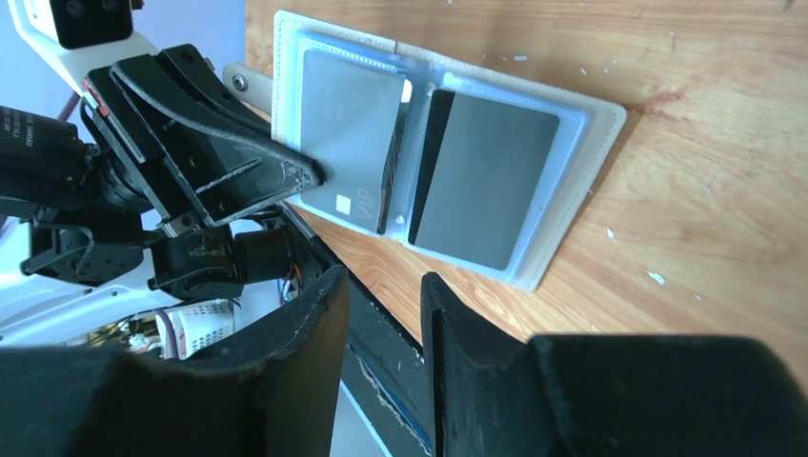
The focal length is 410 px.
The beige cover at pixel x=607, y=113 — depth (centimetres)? 17 centimetres
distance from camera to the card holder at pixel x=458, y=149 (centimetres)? 18 centimetres
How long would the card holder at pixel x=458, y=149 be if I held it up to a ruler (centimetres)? 16 centimetres
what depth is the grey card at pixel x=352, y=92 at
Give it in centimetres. 18 centimetres
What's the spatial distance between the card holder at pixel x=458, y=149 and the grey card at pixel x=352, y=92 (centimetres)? 5 centimetres
